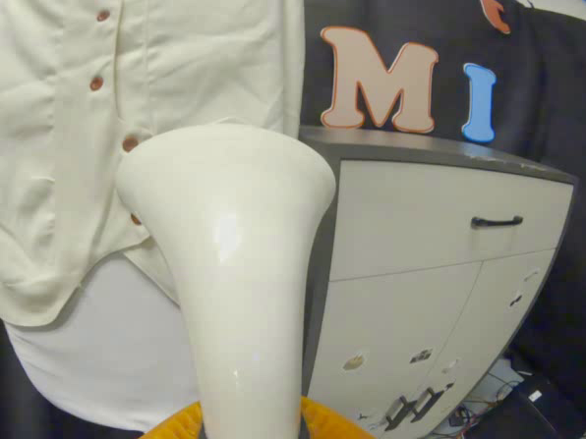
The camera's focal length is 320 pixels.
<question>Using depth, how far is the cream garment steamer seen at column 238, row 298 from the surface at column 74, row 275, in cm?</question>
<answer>approx. 25.8cm</answer>
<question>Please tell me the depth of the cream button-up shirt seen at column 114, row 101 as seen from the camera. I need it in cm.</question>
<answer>approx. 24.5cm</answer>
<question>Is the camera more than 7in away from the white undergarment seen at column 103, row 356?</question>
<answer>yes</answer>
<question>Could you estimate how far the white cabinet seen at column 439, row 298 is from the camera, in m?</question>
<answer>approx. 0.410m</answer>
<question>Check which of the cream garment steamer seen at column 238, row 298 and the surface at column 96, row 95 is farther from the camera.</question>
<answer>the surface at column 96, row 95</answer>
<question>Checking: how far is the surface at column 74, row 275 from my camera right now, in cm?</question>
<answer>approx. 26.2cm</answer>
